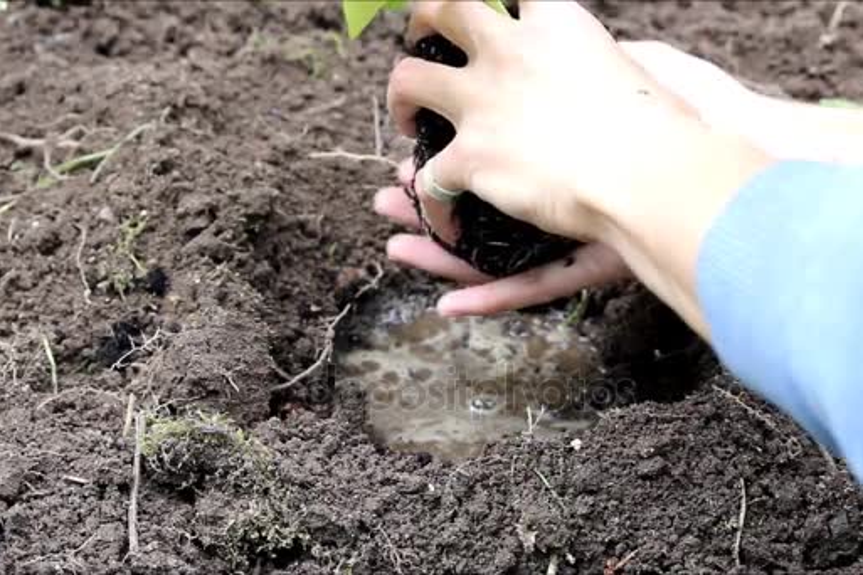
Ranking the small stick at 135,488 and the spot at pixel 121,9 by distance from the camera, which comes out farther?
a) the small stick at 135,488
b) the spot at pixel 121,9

b

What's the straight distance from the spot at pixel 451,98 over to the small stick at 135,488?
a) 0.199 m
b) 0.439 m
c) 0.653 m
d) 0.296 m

a

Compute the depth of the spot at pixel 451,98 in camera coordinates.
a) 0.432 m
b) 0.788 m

b

